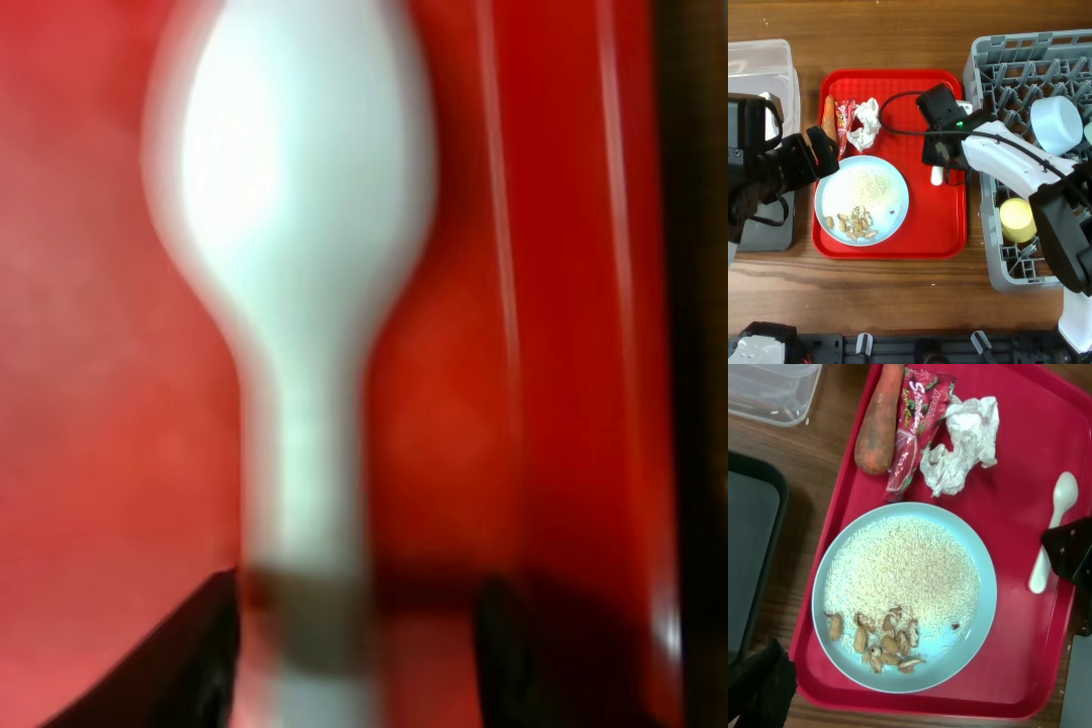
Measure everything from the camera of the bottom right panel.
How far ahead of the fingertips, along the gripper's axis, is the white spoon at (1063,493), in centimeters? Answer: Looks like 32.9 centimeters.
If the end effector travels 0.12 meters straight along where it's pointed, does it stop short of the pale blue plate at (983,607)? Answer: Yes
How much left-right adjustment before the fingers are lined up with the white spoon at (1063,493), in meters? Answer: It comes to 0.141 meters right.
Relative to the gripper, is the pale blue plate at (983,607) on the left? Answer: No
